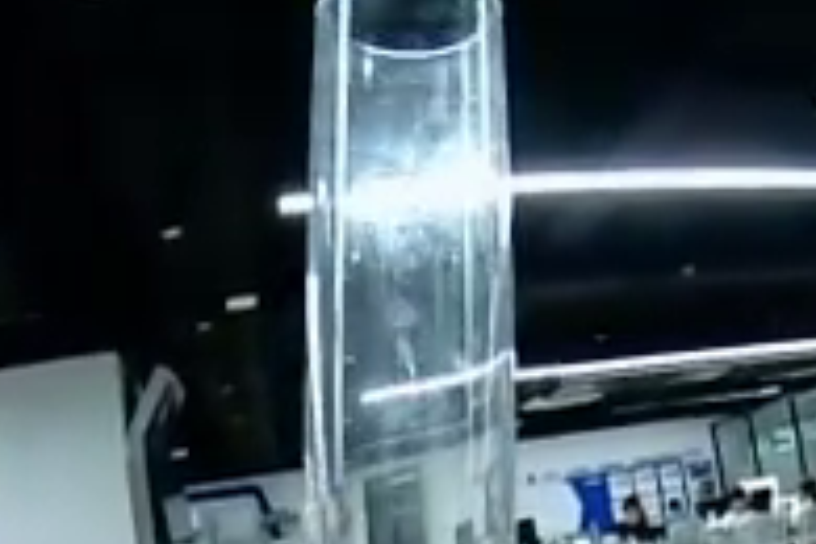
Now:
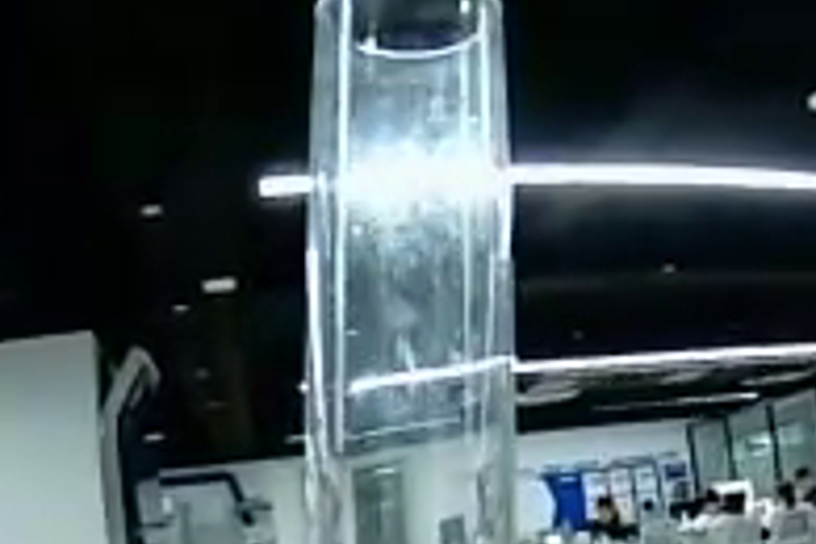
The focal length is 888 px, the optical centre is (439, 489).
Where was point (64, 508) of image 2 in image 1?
[94, 527]
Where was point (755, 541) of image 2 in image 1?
[782, 539]
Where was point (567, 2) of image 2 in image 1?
[569, 5]
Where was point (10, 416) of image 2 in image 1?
[37, 437]
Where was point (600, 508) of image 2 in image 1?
[626, 509]
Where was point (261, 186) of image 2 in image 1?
[278, 205]
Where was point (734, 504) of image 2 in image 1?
[760, 501]
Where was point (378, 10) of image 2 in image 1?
moved
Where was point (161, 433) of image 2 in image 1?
[186, 449]
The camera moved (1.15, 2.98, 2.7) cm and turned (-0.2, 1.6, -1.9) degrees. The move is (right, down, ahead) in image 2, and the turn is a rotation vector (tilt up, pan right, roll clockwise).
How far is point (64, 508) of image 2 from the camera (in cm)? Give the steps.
Match in image 1: (94, 527)
Lens distortion: too large to triangulate
Estimated depth ~ 473.5 cm
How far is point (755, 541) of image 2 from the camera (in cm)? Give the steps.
Match in image 1: (782, 539)
Lens distortion: too large to triangulate
Estimated depth ~ 610.8 cm
